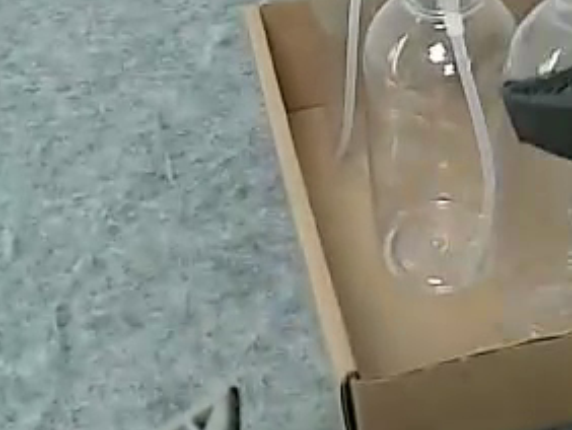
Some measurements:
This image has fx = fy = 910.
<question>How far are the surface at column 189, row 355 and the surface at column 238, row 74 from each other? A rough figure will do.</question>
<answer>Roughly 0.15 m in a straight line.</answer>
<question>Please determine whether the surface at column 189, row 355 is closer to the camera than the surface at column 520, row 398. Write 1 for yes and 0 for no.</question>
<answer>0</answer>
<question>please estimate depth for the surface at column 96, row 19
A rough figure will do.</question>
<answer>Looks like 0.42 m.</answer>
